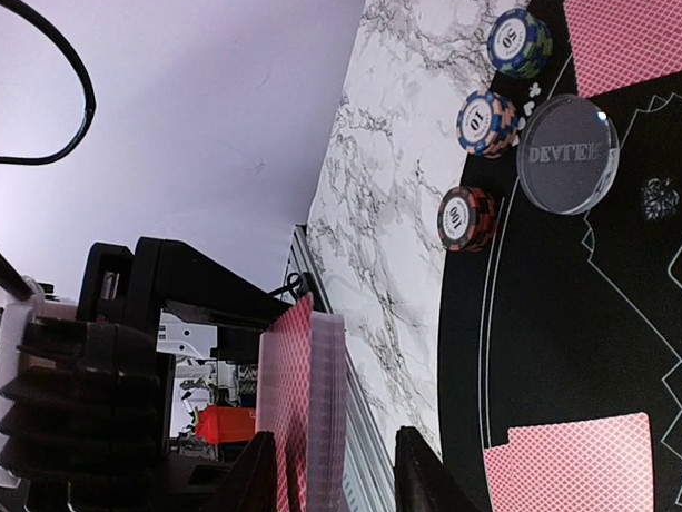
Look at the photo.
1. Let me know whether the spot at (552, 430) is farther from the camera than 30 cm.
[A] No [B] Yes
[A] No
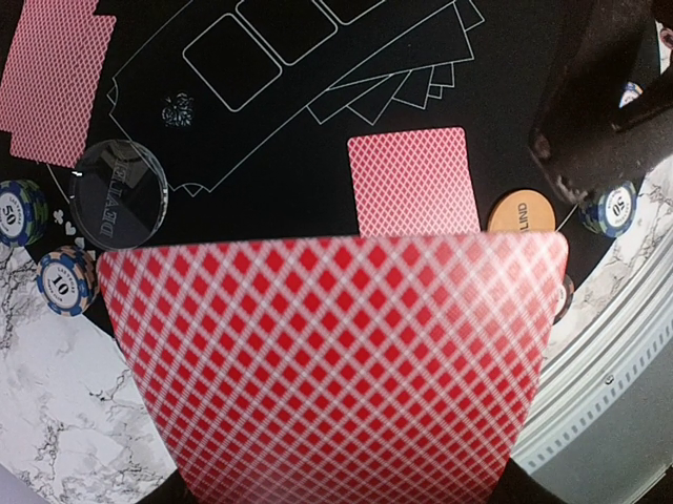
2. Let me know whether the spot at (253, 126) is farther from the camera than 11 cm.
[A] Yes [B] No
[A] Yes
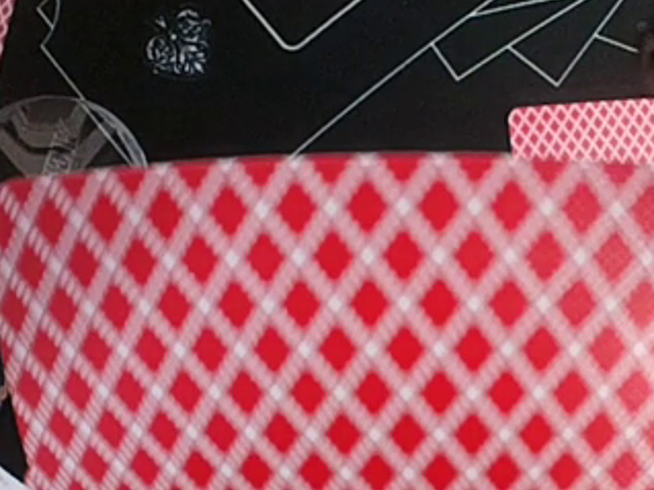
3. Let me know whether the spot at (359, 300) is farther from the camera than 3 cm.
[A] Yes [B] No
[A] Yes
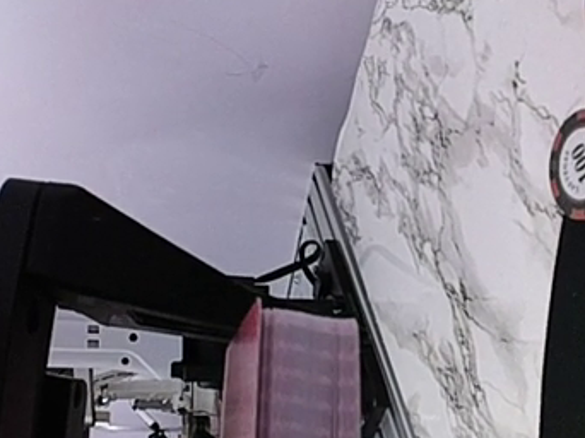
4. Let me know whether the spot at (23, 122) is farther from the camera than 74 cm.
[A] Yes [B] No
[B] No
